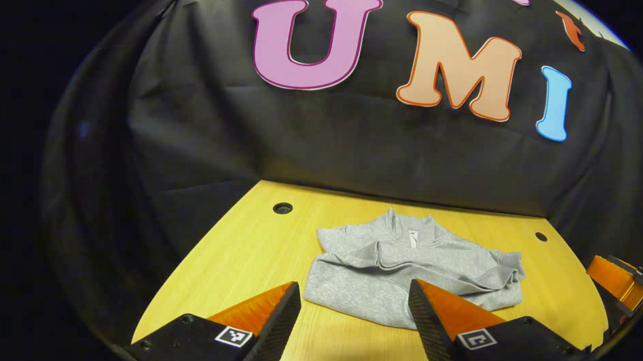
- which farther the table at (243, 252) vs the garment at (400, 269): The table.
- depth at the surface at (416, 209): 22.5 inches.
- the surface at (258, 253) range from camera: 16.3 inches.
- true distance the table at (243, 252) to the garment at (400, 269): 12.4 inches.
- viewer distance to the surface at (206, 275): 13.6 inches.
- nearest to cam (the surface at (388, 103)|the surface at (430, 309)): The surface at (430, 309).
